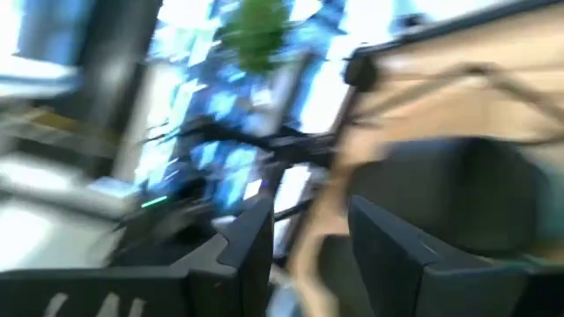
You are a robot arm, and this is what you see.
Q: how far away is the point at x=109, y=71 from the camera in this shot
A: 314.8 cm
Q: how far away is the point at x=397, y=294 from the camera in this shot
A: 7.0 cm
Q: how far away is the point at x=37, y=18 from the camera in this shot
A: 262.6 cm
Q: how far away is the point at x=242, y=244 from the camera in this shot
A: 6.8 cm
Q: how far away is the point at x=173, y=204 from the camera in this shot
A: 41.1 cm
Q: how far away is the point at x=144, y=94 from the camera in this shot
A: 329.7 cm
